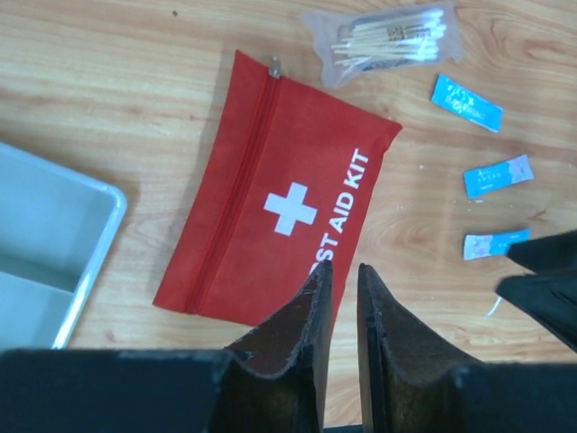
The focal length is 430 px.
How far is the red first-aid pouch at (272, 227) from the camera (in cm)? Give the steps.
True span ≈ 17.5 cm
Endpoints: (241, 323), (318, 90)
Apparent span = √((318 − 241)² + (323 − 90)²) = 245 px
Depth = focal length × true span ÷ apparent span = 430 × 17.5 ÷ 245 = 30.7 cm
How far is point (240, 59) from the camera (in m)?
0.292
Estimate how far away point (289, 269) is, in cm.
31.0
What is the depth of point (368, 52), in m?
0.337
